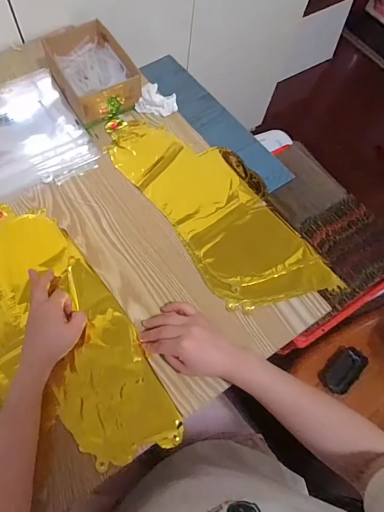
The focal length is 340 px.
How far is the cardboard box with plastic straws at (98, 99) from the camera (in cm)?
64.7
